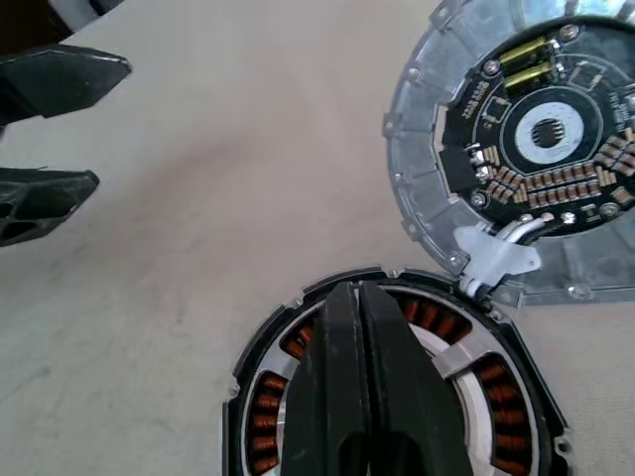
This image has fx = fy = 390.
Prompt: Find the depth of the motor housing @ <267, 418>. [cm] A rough figure will do.
Response: 11 cm

Prompt: Using depth, how far is the motor housing @ <267, 418> from the spot at pixel <181, 454> in cm? A rough figure will do.
Response: 4 cm

Prompt: Camera-to-spot at pixel <181, 454> range in cm? A rough figure will do.
Response: 13 cm

Prompt: Need the closer of the spot at pixel <434, 96> and the spot at pixel <81, 415> to the camera.
Response: the spot at pixel <434, 96>

Prompt: How far from the camera would you say the spot at pixel <535, 168> is in cm? A rough figure will do.
Response: 10 cm

